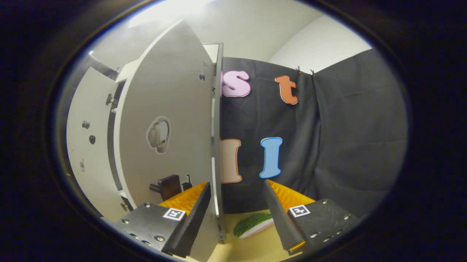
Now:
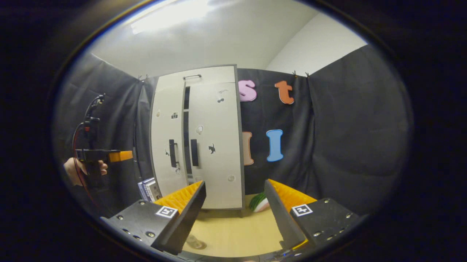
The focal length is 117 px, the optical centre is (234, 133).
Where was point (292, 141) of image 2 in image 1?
[293, 153]
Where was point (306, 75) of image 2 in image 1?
[311, 72]
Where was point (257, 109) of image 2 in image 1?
[251, 109]
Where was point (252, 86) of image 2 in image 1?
[245, 79]
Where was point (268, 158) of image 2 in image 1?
[261, 174]
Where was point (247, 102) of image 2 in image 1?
[236, 98]
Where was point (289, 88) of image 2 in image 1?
[293, 85]
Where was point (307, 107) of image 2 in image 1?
[312, 111]
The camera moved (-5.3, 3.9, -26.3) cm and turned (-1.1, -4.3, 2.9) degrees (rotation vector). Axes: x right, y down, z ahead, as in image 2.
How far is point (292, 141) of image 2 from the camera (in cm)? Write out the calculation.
In image 1: (293, 153)
Lens distortion: too large to triangulate
Depth ≈ 97.1 cm
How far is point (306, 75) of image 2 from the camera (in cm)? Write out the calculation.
In image 1: (311, 72)
Lens distortion: too large to triangulate
Depth ≈ 105.0 cm
